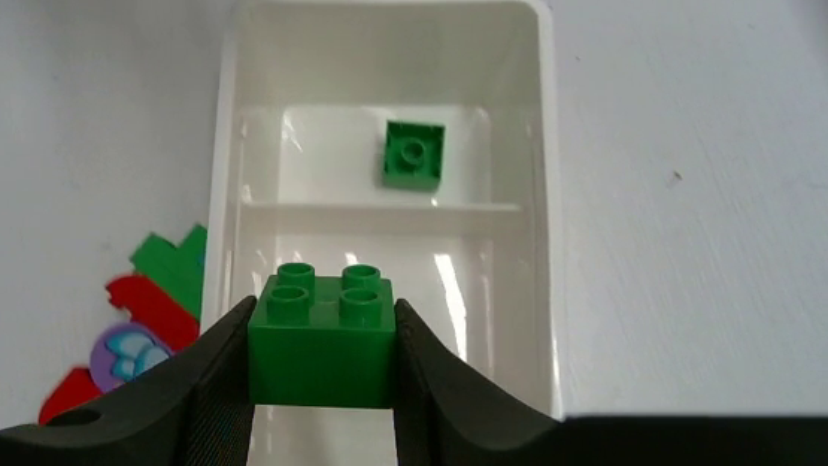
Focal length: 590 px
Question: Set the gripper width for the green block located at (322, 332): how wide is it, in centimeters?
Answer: approx. 3.1 cm

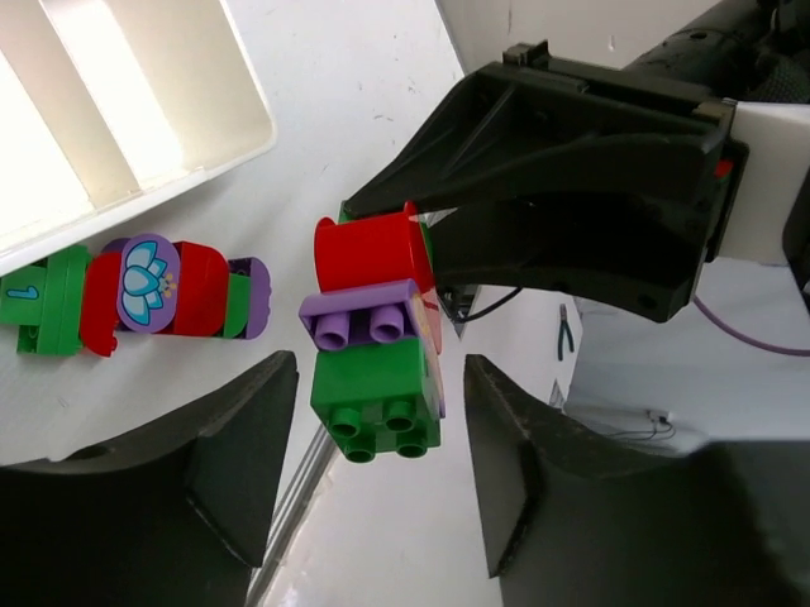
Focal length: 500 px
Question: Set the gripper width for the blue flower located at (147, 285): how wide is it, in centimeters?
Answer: approx. 2.8 cm

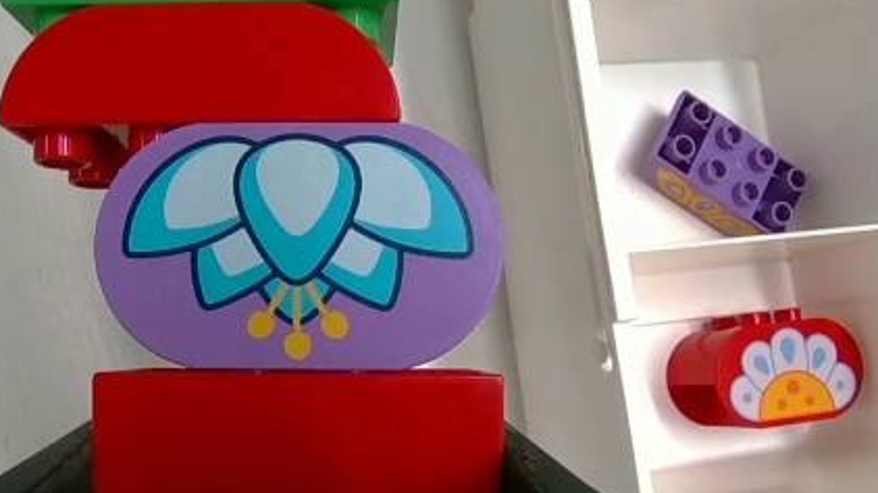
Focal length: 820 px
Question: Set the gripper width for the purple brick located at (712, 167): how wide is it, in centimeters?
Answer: approx. 3.6 cm

